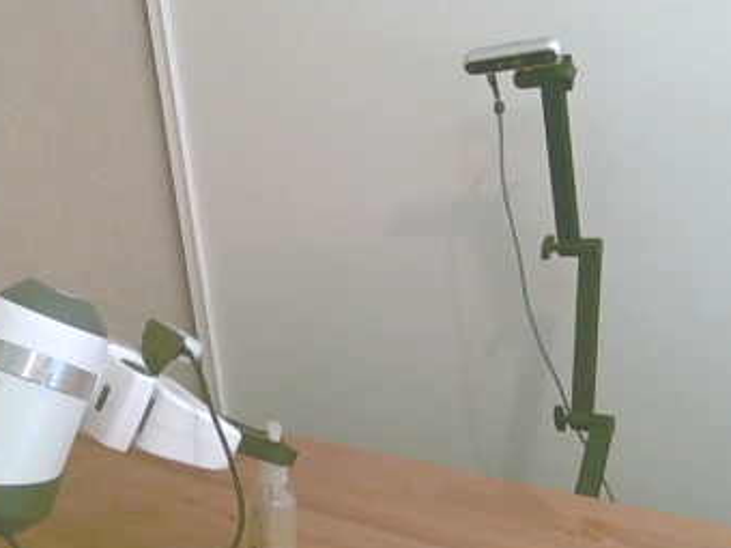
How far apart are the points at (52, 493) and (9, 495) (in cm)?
3.8
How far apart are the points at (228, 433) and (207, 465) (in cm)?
3.0
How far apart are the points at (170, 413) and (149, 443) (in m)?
0.029
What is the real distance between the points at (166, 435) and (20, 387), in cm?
13.3
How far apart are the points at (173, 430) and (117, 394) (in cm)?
5.3
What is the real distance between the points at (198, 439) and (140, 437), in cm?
4.6
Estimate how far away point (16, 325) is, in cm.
58.0
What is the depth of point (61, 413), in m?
0.588
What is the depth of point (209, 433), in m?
0.666
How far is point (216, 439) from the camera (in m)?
0.667
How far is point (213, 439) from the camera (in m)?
0.667
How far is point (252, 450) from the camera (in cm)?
76.9
